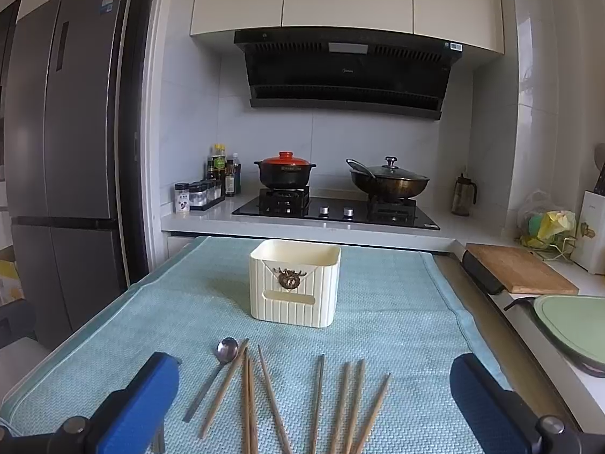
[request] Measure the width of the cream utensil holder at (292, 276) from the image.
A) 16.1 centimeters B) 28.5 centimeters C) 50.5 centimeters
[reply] A) 16.1 centimeters
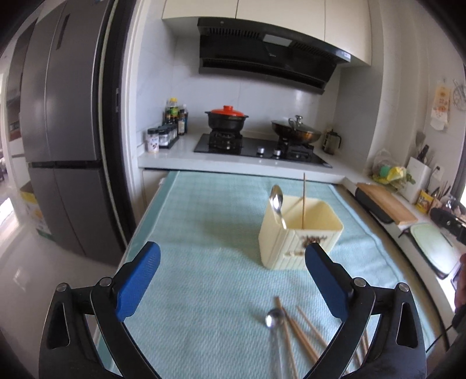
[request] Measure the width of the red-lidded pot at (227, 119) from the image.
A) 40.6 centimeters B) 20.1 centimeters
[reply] B) 20.1 centimeters
